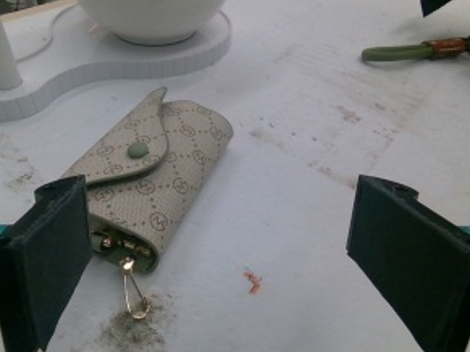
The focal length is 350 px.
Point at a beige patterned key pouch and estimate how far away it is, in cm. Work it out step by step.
Location: (147, 165)
Opposite edges: (94, 146), (191, 203)
Size in pixels = sqrt((191 - 94)^2 + (203 - 146)^2) = 113 px
True size: about 5.7 cm
Distance from the camera = focal length * true size / size in pixels = 350 * 5.7 / 113 = 17.7 cm
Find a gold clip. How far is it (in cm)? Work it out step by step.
Location: (138, 315)
Opposite edges: (121, 261), (143, 318)
Size in pixels = sqrt((143 - 121)^2 + (318 - 261)^2) = 61 px
True size: about 2.7 cm
Distance from the camera = focal length * true size / size in pixels = 350 * 2.7 / 61 = 15.5 cm
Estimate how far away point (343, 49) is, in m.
0.335
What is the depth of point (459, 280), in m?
0.067
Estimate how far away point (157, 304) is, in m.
0.151
